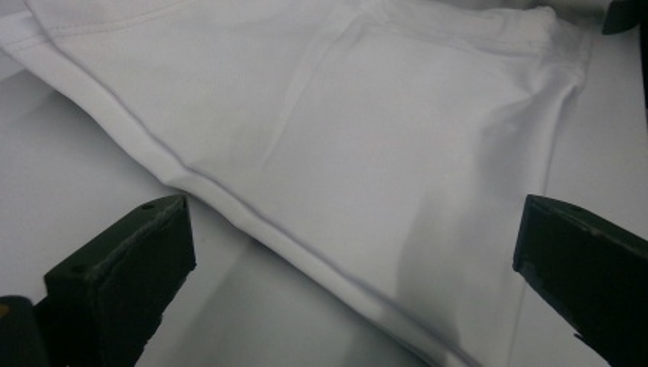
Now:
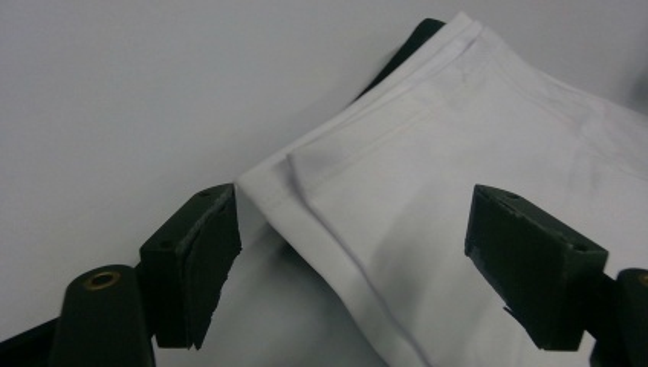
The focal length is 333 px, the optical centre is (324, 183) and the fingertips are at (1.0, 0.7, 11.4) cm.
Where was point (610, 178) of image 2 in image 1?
[375, 36]
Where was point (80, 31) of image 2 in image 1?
out of view
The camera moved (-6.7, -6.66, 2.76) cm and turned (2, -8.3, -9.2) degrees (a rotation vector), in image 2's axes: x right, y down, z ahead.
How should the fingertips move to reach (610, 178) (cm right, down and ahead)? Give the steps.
Match in image 1: (375, 36)
Lens distortion: small
Without the rotation = (375, 36) rotated by (-2, 8.3, 9.2) degrees = (447, 58)
Parallax in x = 447 - 610 = -163 px
Pixels from centre = 447 - 324 = 123 px
Depth = (focal length * move right - pixels from centre * move ahead) / parallax = (333 * (-6.7) - 123 * 2.76) / (-163) = (-2231.1 - 339.48) / (-163) = -2570.58 / (-163) = 15.8 cm
Right of the camera ≈ 13.8 cm
Down from the camera ≈ -0.3 cm
From the fingertips = (right, down, depth) - fingertips = (13.8, -0.3, 15.8) - (1.0, 0.7, 11.4) = (12.8, -1.0, 4.4) cm
Is that point where the fingertips would close? no
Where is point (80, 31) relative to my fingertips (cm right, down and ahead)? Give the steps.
Match in image 1: out of view, so can't triangulate
Depth ≈ 19.1 cm
Right of the camera ≈ -14.2 cm
Down from the camera ≈ -8.9 cm
From the fingertips = (right, down, depth) - fingertips = (-14.2, -8.9, 19.1) - (1.0, 0.7, 11.4) = (-15.2, -9.6, 7.7) cm
Is that point where the fingertips would close? no
